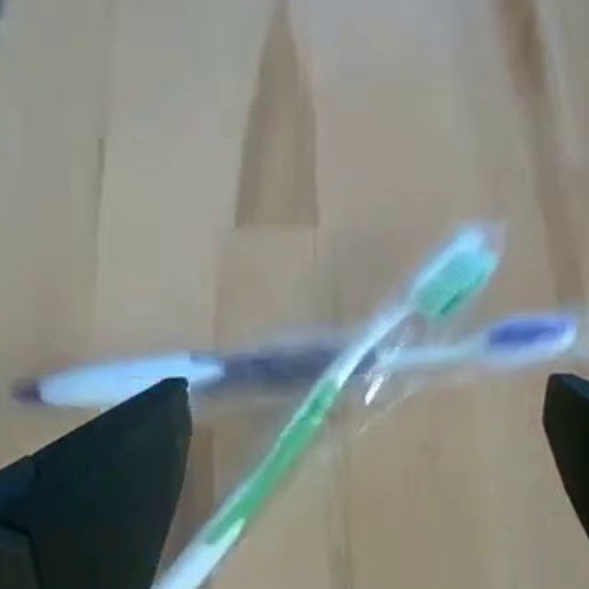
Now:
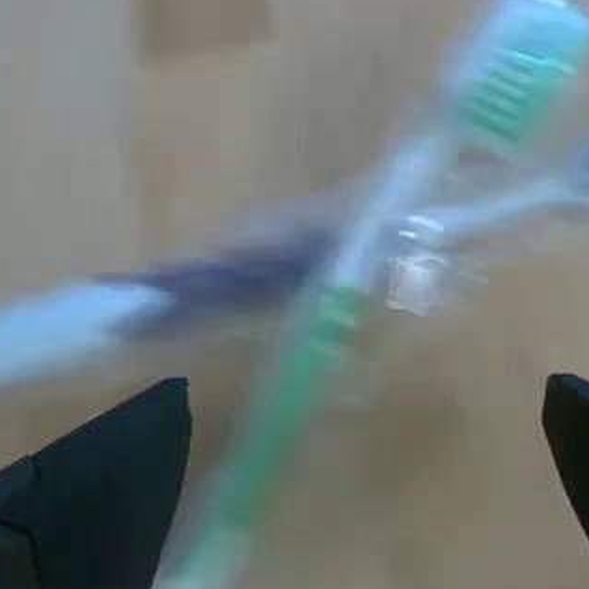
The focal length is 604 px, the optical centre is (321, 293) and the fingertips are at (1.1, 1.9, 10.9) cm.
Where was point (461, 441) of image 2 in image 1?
[393, 492]
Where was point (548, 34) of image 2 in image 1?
[471, 265]
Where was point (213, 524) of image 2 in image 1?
[229, 515]
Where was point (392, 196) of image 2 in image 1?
[375, 338]
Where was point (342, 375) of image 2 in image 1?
[324, 440]
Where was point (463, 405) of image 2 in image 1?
[397, 470]
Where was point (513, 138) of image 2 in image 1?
[446, 316]
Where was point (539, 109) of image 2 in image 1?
[461, 304]
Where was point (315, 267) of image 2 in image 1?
[319, 372]
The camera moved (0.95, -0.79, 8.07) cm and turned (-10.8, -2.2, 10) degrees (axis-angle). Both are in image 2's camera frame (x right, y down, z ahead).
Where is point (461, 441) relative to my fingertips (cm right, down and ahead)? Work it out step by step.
In image 1: (393, 492)
Lens distortion: small
Without the rotation = (393, 492) rotated by (10.8, 2.2, -10) degrees = (436, 356)
Shift in y = 356 − 441 = -85 px
Pixels from centre = 356 − 293 = 63 px
Depth = (focal length × move down − pixels from centre × move ahead) ÷ shift = (604 × (-0.79) − 63 × 8.07) ÷ (-85) = (-477.16 − 508.41) ÷ (-85) = -985.57 ÷ (-85) = 11.6 cm
Right of the camera = (x − centre x) × depth ÷ focal length = (461 − 321) × 11.6 ÷ 604 = 2.7 cm
Down from the camera = (y − centre y) × depth ÷ focal length = (441 − 293) × 11.6 ÷ 604 = 2.8 cm
Offset = (right, down, depth) − fingertips = (2.7, 2.8, 11.6) − (1.1, 1.9, 10.9) = (1.6, 0.9, 0.7) cm
Would closing now pinch that exact spot? maybe
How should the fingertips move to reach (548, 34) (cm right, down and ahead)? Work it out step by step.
In image 1: (471, 265)
Lens distortion: small
Without the rotation = (471, 265) rotated by (10.8, 2.2, -10) degrees = (483, 119)
Shift in y = 119 − 34 = 85 px
Pixels from centre = 119 − 293 = -174 px
Depth = (focal length × move down − pixels from centre × move ahead) ÷ shift = (604 × (-0.79) − (-174) × 8.07) ÷ 85 = (-477.16 − (-1404.18)) ÷ 85 = 927.02 ÷ 85 = 10.9 cm
Right of the camera = (x − centre x) × depth ÷ focal length = (548 − 321) × 10.9 ÷ 604 = 4.1 cm
Down from the camera = (y − centre y) × depth ÷ focal length = (34 − 293) × 10.9 ÷ 604 = -4.7 cm
Offset = (right, down, depth) − fingertips = (4.1, -4.7, 10.9) − (1.1, 1.9, 10.9) = (3.0, -6.6, 0.0) cm
Would closing now pinch that exact spot? no
